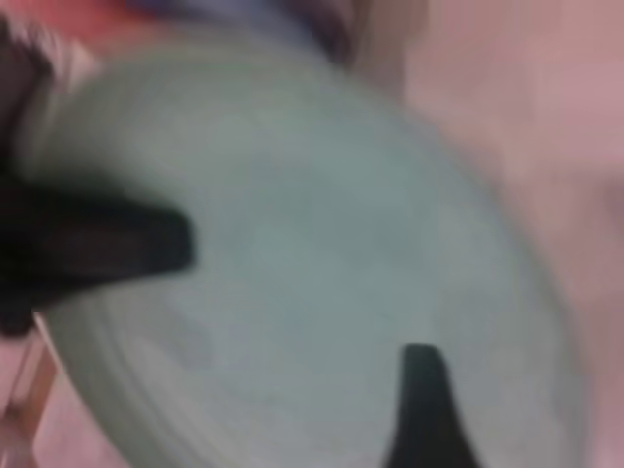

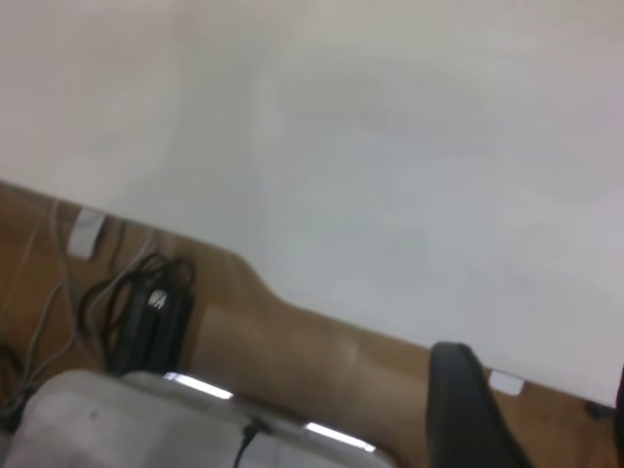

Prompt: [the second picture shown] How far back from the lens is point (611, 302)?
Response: About 39.2 cm

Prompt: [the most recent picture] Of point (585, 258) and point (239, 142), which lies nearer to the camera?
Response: Point (585, 258)

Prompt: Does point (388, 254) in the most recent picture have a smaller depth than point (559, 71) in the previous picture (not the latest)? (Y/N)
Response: N

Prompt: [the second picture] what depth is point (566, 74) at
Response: About 42.8 cm

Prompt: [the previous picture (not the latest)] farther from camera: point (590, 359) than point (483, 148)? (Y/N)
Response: N

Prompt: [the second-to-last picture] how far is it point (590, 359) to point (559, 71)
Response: About 13.9 cm

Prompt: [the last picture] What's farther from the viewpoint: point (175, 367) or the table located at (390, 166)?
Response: Point (175, 367)

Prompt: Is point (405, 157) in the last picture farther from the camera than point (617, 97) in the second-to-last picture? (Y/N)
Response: Y

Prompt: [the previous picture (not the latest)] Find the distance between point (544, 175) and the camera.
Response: About 29.5 cm

